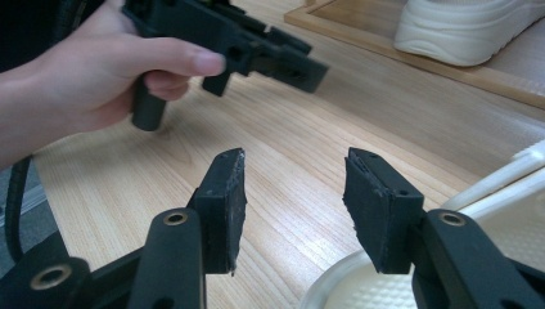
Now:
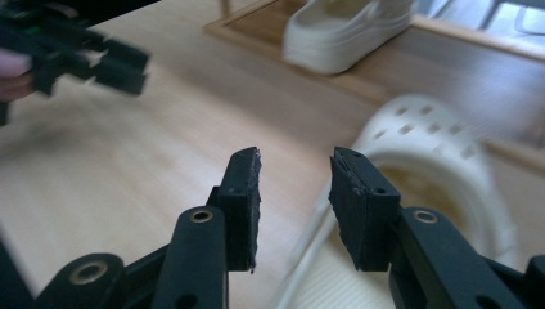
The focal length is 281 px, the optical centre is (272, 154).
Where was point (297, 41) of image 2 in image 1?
[428, 22]
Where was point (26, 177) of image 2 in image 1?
[98, 181]
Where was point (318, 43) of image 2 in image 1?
[459, 23]
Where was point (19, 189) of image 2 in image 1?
[91, 197]
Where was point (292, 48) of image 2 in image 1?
[418, 30]
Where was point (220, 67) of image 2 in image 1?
hidden
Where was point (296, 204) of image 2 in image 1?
hidden
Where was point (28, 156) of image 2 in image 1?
[101, 156]
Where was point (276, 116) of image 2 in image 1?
[396, 119]
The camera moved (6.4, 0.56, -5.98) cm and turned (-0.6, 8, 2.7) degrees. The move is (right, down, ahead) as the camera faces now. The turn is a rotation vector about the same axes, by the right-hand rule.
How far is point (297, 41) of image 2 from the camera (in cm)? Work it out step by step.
Same point in image 1: (428, 22)
Lens distortion: small
With the camera's turn undone = (428, 22) rotated by (0.6, -8, -2.7) degrees = (375, 21)
Shift in x = 375 - 297 = 78 px
Pixels from centre = 375 - 272 = 103 px
Depth = (focal length · move right - pixels from centre · move ahead) / shift = (281 · 6.4 - 103 · (-5.98)) / 78 = (1798.4 - (-615.94)) / 78 = 2414.34 / 78 = 31.0 cm
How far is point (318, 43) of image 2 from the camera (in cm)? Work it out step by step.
Same point in image 1: (459, 23)
Lens distortion: small
With the camera's turn undone = (459, 23) rotated by (0.6, -8, -2.7) degrees = (402, 22)
Shift in x = 402 - 318 = 84 px
Pixels from centre = 402 - 272 = 130 px
Depth = (focal length · move right - pixels from centre · move ahead) / shift = (281 · 6.4 - 130 · (-5.98)) / 84 = (1798.4 - (-777.4)) / 84 = 2575.8 / 84 = 30.7 cm
